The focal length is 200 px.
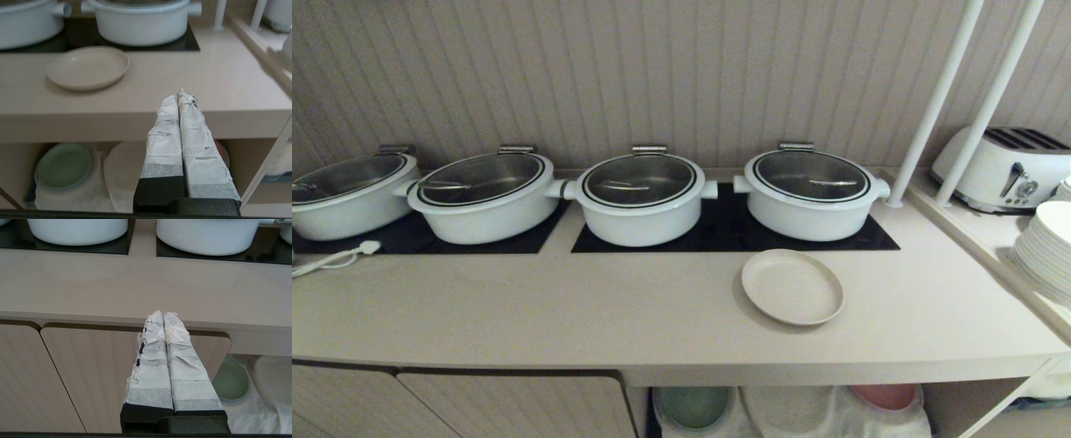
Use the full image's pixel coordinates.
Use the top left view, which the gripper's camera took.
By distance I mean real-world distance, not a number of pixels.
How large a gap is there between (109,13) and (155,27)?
0.135 m

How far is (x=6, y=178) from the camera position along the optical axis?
0.660 m

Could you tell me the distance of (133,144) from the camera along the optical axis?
2.762 ft

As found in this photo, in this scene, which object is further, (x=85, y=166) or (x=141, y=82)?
(x=85, y=166)

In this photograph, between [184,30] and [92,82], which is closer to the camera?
[92,82]

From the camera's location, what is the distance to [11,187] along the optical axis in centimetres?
67.8

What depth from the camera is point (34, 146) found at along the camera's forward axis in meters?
0.800

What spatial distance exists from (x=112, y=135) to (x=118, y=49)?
0.289 meters

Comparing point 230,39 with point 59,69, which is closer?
point 59,69

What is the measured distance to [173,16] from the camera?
0.567m

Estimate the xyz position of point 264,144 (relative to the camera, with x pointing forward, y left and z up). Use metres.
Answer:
(0.520, -0.332, -0.098)

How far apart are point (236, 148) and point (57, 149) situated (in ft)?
2.321

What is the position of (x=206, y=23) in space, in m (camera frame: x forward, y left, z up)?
(0.753, -0.240, 0.339)

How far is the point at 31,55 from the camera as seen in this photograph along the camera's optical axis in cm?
59.6

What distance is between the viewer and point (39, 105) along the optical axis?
420mm

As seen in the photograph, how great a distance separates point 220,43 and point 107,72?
0.375 m

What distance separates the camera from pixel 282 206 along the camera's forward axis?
0.711 metres
